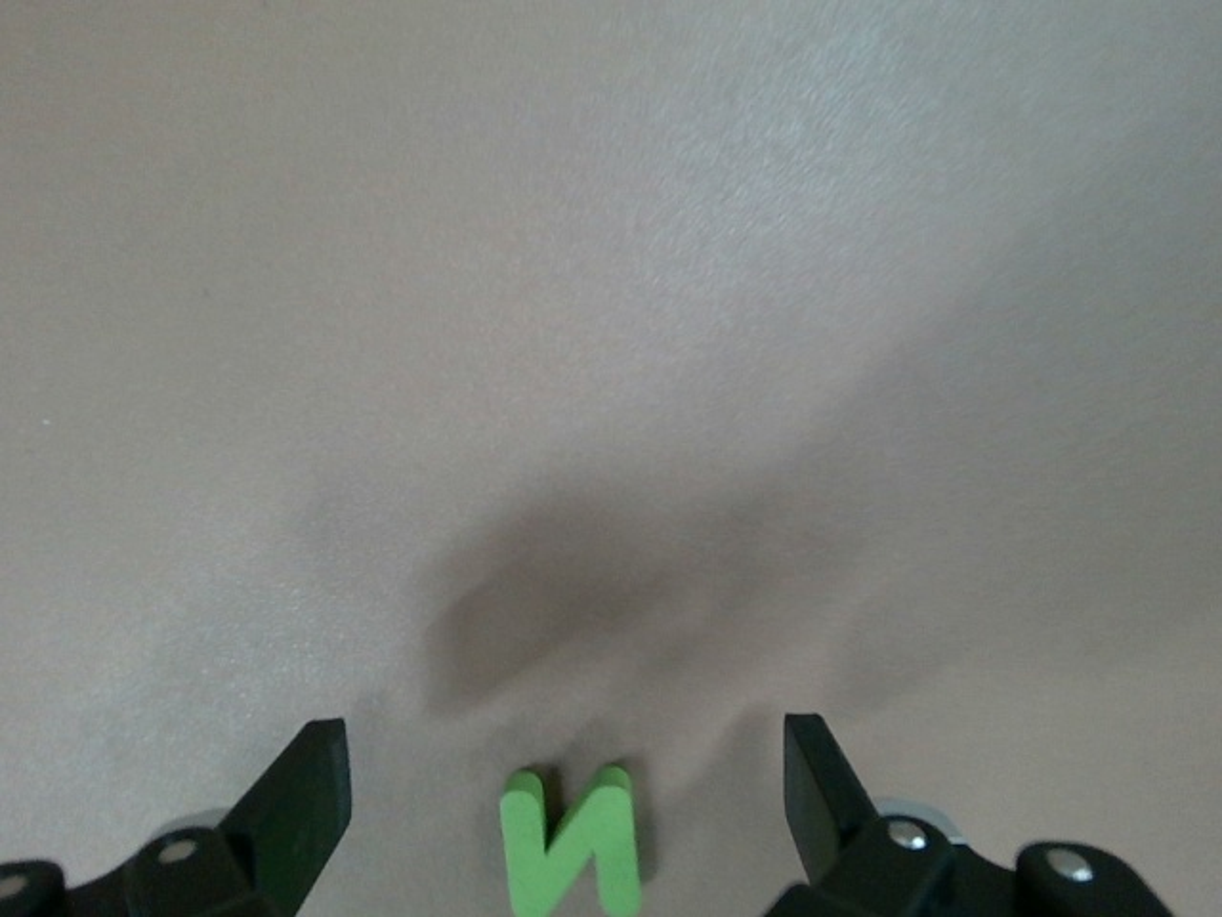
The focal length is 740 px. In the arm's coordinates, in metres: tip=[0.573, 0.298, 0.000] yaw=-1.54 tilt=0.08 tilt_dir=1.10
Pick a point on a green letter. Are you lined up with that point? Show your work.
Green letter: pixel (596, 830)
Going straight down, the gripper lands at: (570, 719)
Error right in the picture ≈ 0.006 m
Error up in the picture ≈ -0.022 m
Picture right, in the arm's axes = (cos(yaw), sin(yaw)) = (cos(-1.54), sin(-1.54)) = (0.031, -1.000)
Picture up, in the arm's axes = (-sin(yaw), cos(yaw)) = (1.000, 0.031)
Move = error right × picture right + error up × picture up = 0.006 × (0.031, -1.000) + (-0.022) × (1.000, 0.031) = (-0.022, -0.007) m
New position = tip + move = (0.573, 0.298) + (-0.022, -0.007) = (0.551, 0.291) m
Distance to move = √((-0.022)² + (-0.007)²) = 0.023 m
Lined up (within 0.02 m)? 0.023 ≥ 0.02, so no
